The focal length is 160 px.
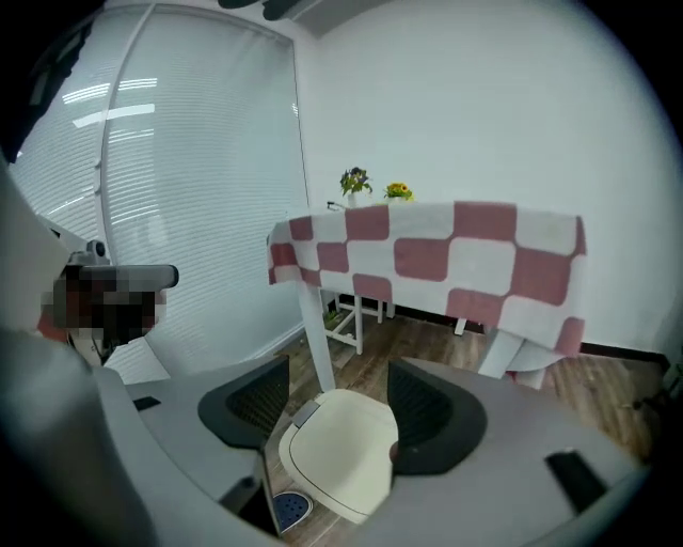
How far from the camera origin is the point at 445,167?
27.46 inches

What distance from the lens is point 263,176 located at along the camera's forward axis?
0.764 meters

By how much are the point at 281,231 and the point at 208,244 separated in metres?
0.506

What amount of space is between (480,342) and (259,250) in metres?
1.538

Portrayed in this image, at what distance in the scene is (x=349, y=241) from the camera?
0.294m

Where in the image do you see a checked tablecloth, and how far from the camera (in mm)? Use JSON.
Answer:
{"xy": [428, 251], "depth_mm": 214}

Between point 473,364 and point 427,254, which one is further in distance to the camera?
point 473,364

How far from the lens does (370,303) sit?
138.7 cm

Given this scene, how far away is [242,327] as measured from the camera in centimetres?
82.4

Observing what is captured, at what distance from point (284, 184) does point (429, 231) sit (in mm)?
960

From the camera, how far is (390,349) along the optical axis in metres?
0.962

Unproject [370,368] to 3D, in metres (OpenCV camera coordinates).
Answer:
(0.181, 0.527, 0.856)

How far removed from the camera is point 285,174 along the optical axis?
865 mm

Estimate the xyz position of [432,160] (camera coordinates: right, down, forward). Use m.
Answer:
(0.528, -0.663, 0.721)

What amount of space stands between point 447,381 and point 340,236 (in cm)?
28.1

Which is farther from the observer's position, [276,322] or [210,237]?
[276,322]

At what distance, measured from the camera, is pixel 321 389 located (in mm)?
730

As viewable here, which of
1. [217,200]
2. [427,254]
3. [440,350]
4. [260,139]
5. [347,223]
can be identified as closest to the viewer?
[427,254]
